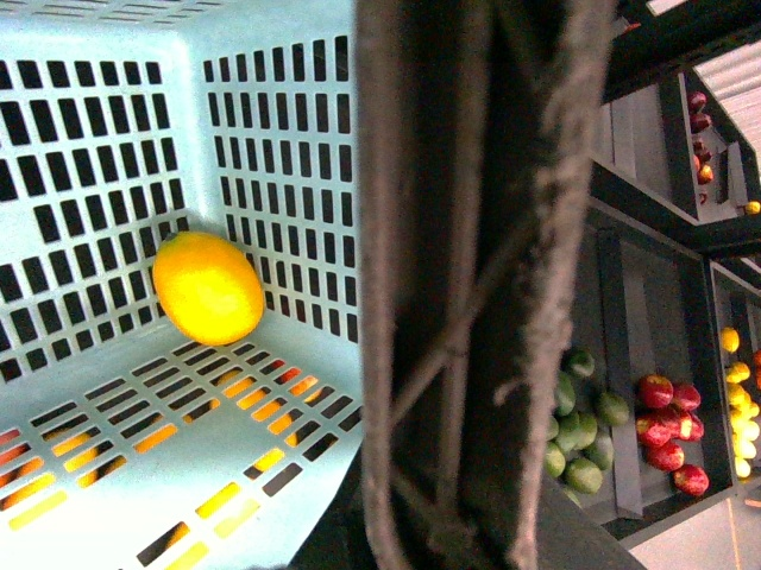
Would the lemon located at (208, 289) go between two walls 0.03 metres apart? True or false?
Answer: False.
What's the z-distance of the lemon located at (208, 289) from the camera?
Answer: 281 millimetres.
